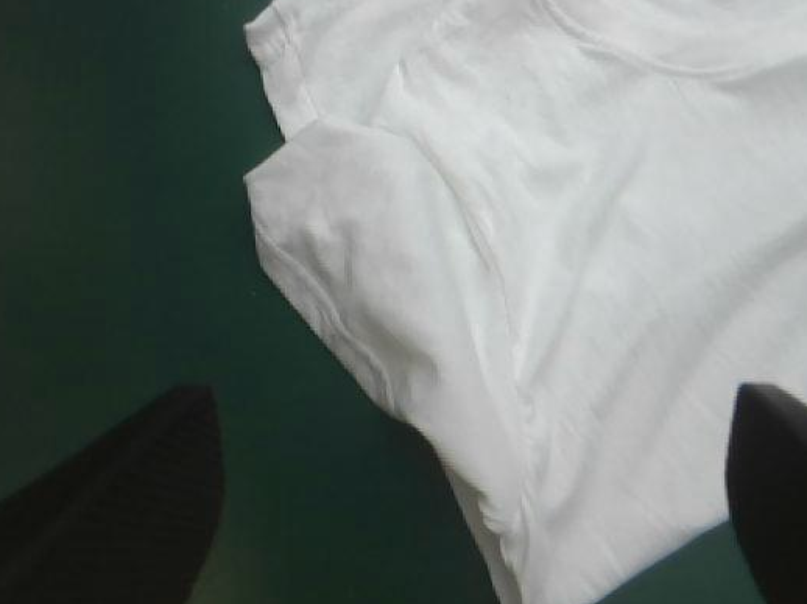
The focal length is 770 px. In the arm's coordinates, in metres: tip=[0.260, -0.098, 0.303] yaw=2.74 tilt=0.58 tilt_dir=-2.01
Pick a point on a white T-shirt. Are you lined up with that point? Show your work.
White T-shirt: pixel (644, 187)
Going straight down, the gripper lands at: (468, 417)
Gap right in the picture ≈ 0.084 m
Gap up in the picture ≈ 0.102 m
Picture right, in the arm's axes = (cos(yaw), sin(yaw)) = (cos(2.74), sin(2.74)) = (-0.920, 0.391)
Picture up, in the arm's axes = (-sin(yaw), cos(yaw)) = (-0.391, -0.920)
Move = gap right × picture right + gap up × picture up = 0.084 × (-0.920, 0.391) + 0.102 × (-0.391, -0.920) = (-0.117, -0.061) m
Target = tip + move = (0.260, -0.098) + (-0.117, -0.061) = (0.143, -0.159) m
Distance to move = √((-0.117)² + (-0.061)²) = 0.132 m
Lined up (within 0.02 m)? 0.132 ≥ 0.02, so no
